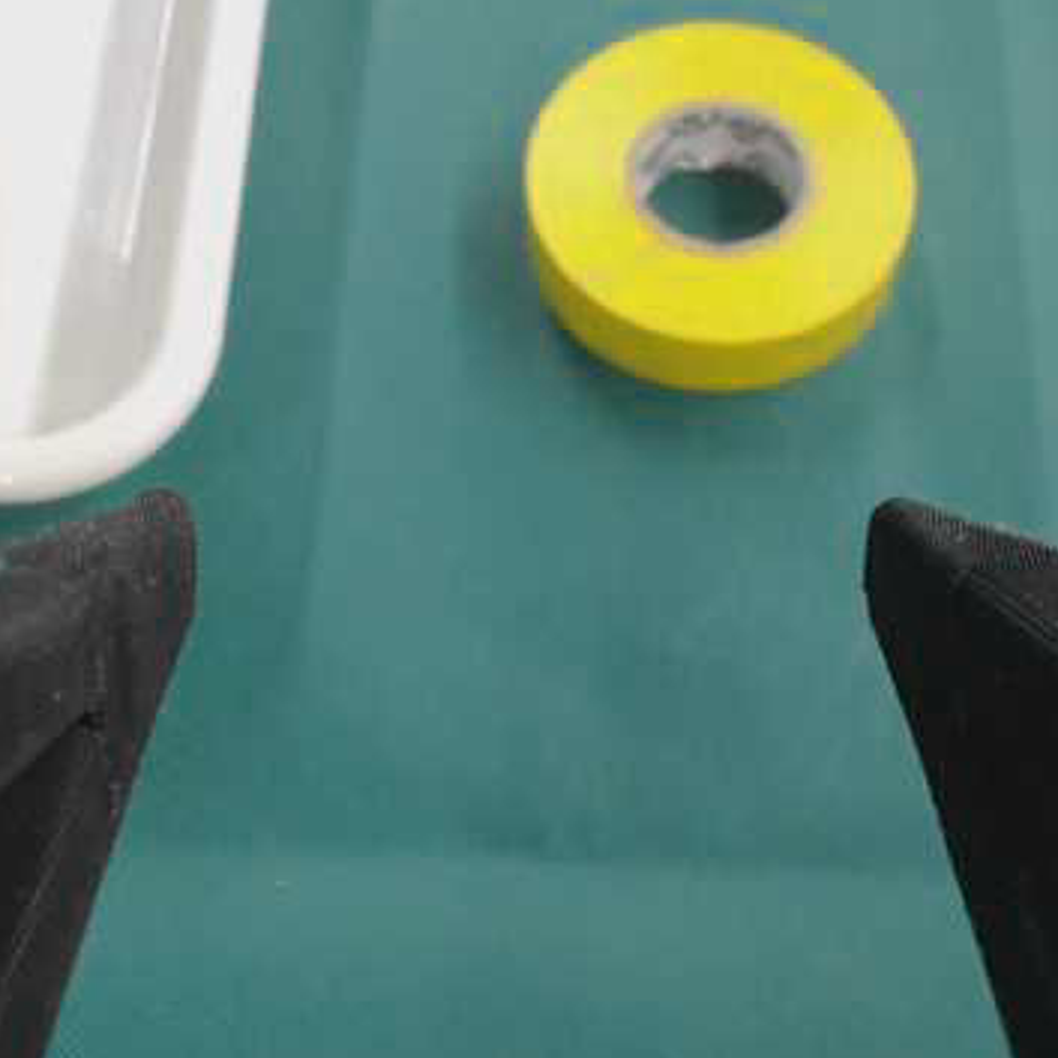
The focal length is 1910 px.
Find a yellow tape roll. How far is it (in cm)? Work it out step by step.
Pixel: (681, 310)
Opposite edges: (529, 208), (912, 208)
Span in the image = 912 - 529 = 383 px
Actual span ≈ 7.2 cm
Distance from the camera = focal length * actual span / span in the image = 1910 * 7.2 / 383 = 35.9 cm
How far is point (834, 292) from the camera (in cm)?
35.0
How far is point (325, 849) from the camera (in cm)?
32.1
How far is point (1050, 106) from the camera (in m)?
0.394
